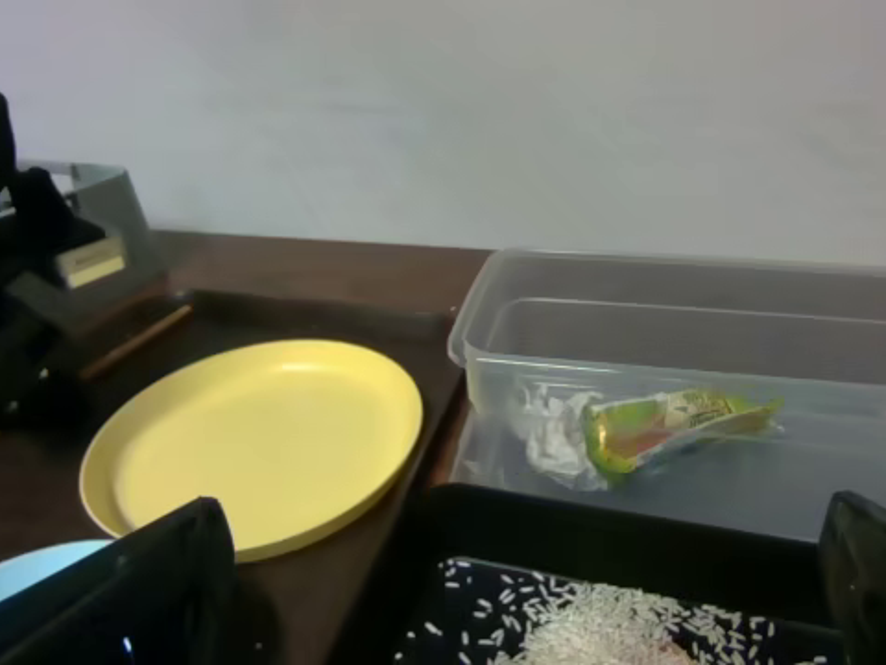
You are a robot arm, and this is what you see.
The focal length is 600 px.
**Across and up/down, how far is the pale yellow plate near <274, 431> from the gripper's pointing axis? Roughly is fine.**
You'd move 6 inches to the left and 5 inches down.

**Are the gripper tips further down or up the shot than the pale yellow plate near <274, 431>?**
In the shot, the gripper tips appear further down.

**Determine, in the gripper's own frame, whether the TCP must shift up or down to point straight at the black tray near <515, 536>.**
To aim directly at the black tray near <515, 536>, the end effector must shift, in its own frame, down.

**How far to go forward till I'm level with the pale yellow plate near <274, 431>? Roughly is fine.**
The pale yellow plate near <274, 431>: 9 inches.

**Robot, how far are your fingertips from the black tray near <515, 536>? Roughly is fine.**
8 inches from the fingertips.

